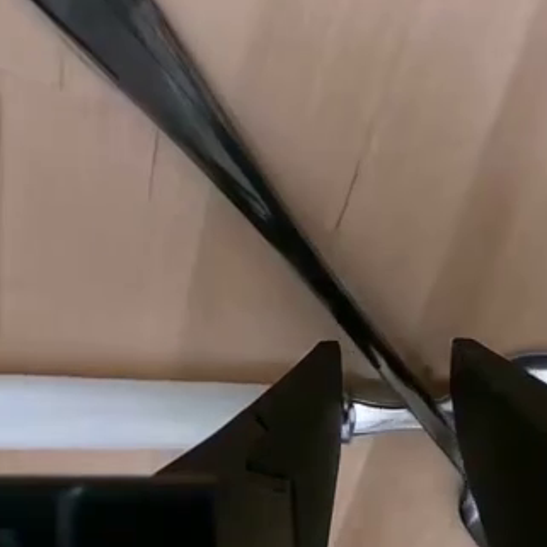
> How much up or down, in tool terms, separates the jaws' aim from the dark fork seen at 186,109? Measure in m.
up by 0.047 metres
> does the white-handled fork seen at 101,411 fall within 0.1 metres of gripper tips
yep
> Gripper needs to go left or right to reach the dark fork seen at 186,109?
left
